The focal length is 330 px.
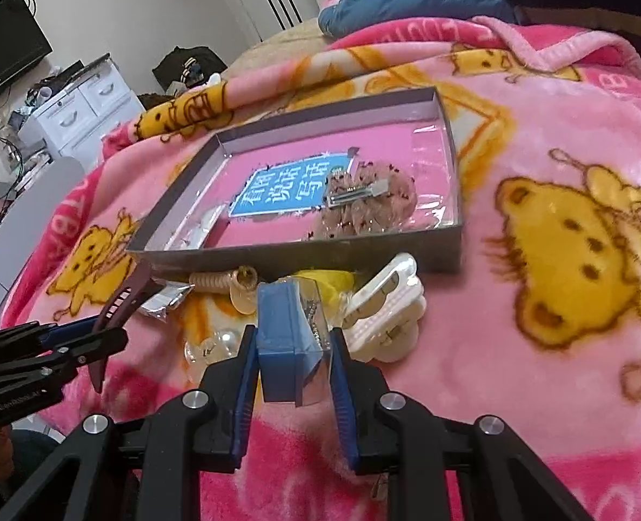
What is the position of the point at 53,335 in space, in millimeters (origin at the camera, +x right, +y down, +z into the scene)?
(-193, 56, 180)

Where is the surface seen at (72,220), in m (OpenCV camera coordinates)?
(-0.425, -0.069, 0.453)

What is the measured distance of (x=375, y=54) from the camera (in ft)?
1.48

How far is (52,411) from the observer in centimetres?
23.9

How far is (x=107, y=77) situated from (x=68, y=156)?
51.7cm

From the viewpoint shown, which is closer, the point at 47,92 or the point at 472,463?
the point at 472,463

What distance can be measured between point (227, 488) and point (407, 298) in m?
0.16

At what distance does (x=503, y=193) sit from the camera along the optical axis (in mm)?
235

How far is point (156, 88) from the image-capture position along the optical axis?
6.182ft

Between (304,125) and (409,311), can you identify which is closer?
(409,311)

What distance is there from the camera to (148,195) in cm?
46.2

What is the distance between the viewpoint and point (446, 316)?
0.619 feet

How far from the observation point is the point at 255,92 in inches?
19.88

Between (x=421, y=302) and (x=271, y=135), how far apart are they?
0.32m

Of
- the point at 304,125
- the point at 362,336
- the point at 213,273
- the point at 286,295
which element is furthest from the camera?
the point at 304,125

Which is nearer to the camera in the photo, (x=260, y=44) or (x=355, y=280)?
(x=355, y=280)

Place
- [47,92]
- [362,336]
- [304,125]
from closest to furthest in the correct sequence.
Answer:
1. [362,336]
2. [304,125]
3. [47,92]

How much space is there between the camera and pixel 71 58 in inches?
48.04

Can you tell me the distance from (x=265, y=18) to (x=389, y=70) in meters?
3.14

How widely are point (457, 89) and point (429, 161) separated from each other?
16.7 centimetres

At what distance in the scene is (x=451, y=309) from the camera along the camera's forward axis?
191 mm

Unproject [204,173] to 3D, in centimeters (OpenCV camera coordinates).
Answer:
(-15.2, -11.5, 40.8)

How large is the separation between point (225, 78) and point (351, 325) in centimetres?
105.8
